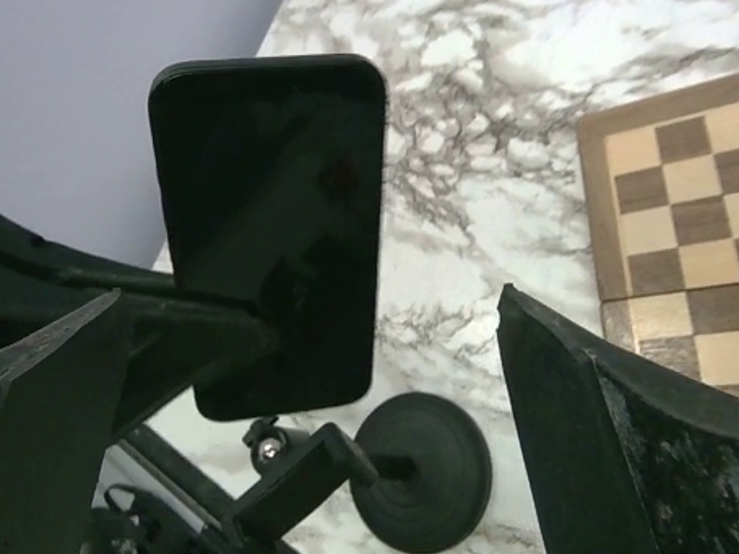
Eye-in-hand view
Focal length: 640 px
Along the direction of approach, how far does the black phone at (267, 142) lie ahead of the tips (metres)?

0.063 m

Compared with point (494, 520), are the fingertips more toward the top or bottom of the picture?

top

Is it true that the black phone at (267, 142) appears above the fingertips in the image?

yes

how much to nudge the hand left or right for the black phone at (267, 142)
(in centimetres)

1.5 cm left

